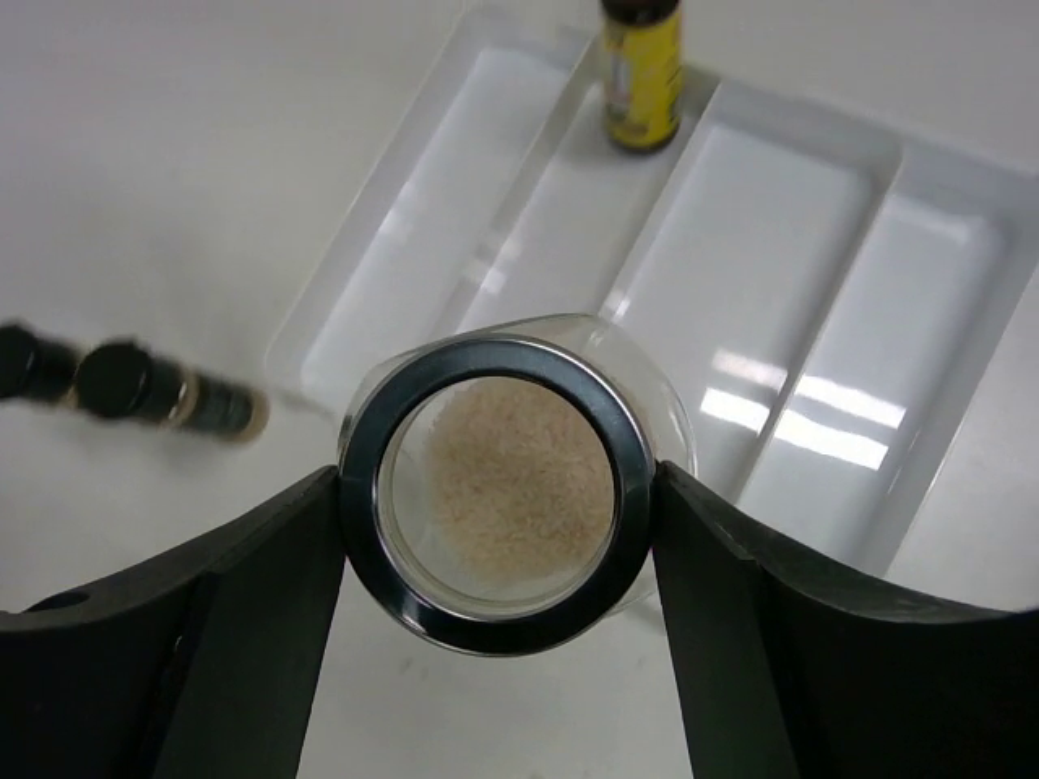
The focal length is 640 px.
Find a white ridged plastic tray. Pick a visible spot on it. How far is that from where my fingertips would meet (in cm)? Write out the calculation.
Where the fingertips would meet: at (500, 477), depth ≈ 14.9 cm
White ridged plastic tray: at (820, 268), depth ≈ 34.6 cm
Ahead = object depth - fingertip depth = 34.6 - 14.9 = 19.7 cm
Right of the fingertips ≈ 16.7 cm
Down from the fingertips ≈ -8.7 cm
Distance = sqrt(ahead^2 + right^2 + down^2) = sqrt(19.7^2 + 16.7^2 + (-8.7)^2) = 27.3 cm
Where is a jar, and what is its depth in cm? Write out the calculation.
Pixel: (504, 447)
Edge pixels: (479, 332), (557, 644)
Span in the image = sqrt((557 - 479)^2 + (644 - 332)^2) = 322 px
Actual span ≈ 6.5 cm
Distance from the camera = focal length * actual span / span in the image = 640 * 6.5 / 322 = 12.9 cm
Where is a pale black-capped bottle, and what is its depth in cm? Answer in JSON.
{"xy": [124, 382], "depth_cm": 29.7}
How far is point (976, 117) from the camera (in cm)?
35.0
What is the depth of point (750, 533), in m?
0.099
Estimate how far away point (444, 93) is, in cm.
40.5
